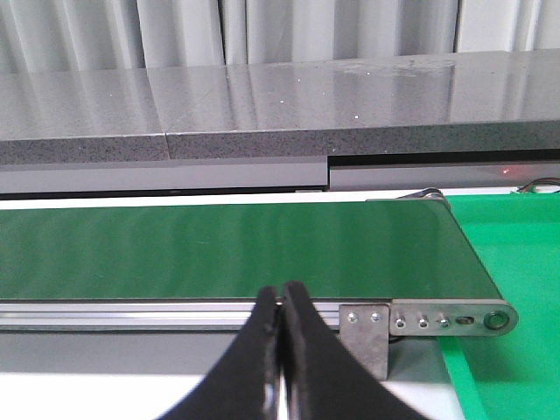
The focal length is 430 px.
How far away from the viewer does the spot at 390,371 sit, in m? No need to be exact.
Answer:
0.33 metres.
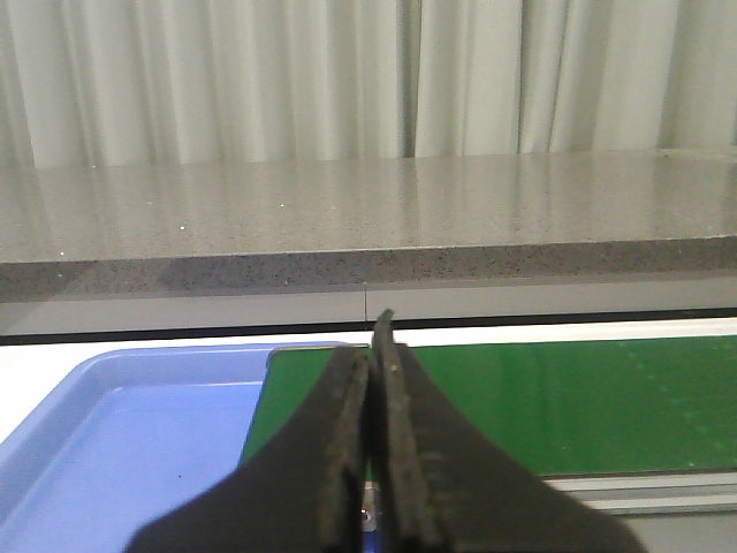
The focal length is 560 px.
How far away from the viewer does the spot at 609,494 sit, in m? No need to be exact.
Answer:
0.30 metres.
